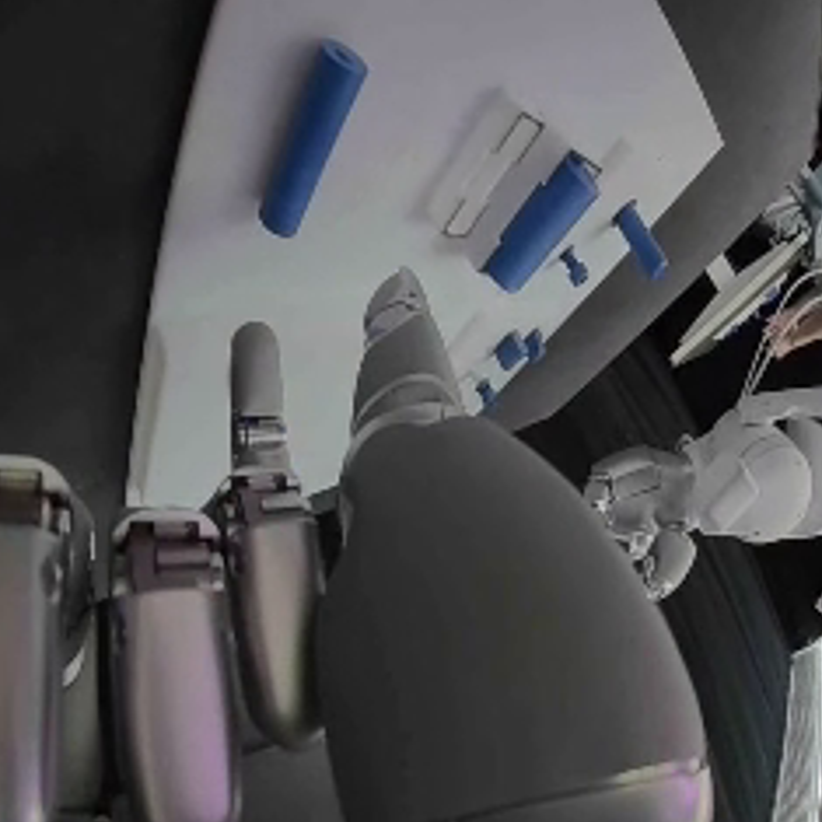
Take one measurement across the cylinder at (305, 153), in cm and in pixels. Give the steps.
True span ≈ 4.9 cm
Edges: (276, 231), (345, 48)
Apparent span = √((345 - 276)² + (231 - 48)²) = 196 px
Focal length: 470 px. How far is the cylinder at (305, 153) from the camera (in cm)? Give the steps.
Distance = focal length · true span / apparent span = 470 · 4.9 / 196 = 11.8 cm
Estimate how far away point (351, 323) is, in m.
0.238
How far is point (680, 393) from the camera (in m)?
1.941
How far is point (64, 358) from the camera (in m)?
0.154
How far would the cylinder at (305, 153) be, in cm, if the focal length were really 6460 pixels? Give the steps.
Distance = focal length · true span / apparent span = 6460 · 4.9 / 196 = 161.5 cm
